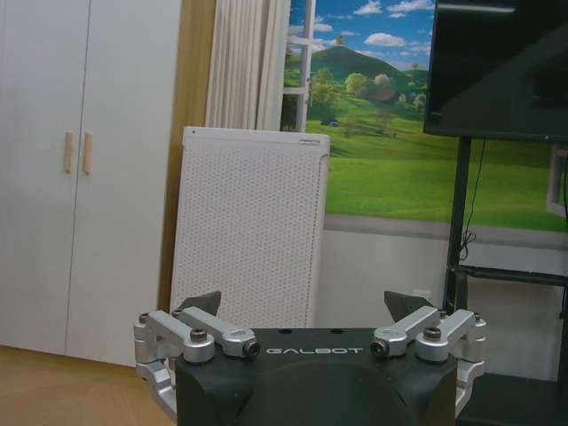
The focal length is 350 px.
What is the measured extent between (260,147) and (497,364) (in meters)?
1.531

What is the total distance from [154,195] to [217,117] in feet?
1.779

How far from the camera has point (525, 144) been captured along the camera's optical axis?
5.349 ft

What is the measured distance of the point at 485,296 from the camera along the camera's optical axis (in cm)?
168.2

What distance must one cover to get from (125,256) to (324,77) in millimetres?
1272

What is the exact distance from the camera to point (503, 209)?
165.7 centimetres

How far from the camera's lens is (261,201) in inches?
51.03

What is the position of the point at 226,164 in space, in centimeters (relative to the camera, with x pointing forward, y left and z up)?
(131.1, 21.7, 20.4)

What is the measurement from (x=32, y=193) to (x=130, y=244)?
504 millimetres

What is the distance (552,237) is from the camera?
1626mm

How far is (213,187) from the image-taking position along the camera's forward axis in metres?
1.321

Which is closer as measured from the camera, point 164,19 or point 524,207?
point 164,19

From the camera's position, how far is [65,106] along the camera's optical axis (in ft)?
4.757

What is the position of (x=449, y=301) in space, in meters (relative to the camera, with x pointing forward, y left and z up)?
(1.552, -0.735, -0.366)

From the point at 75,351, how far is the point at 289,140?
1.260m

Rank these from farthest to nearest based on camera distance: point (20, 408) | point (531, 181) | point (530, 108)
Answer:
point (531, 181), point (530, 108), point (20, 408)

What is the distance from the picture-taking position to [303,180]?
1.273 m

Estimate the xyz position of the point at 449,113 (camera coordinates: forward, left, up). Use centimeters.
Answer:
(143.5, -68.2, 43.9)

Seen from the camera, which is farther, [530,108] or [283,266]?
[530,108]

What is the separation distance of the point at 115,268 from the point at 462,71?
1638 mm

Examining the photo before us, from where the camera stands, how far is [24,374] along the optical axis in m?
1.425

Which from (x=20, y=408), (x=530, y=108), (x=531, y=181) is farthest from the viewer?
(x=531, y=181)

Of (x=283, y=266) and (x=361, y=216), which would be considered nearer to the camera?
(x=283, y=266)
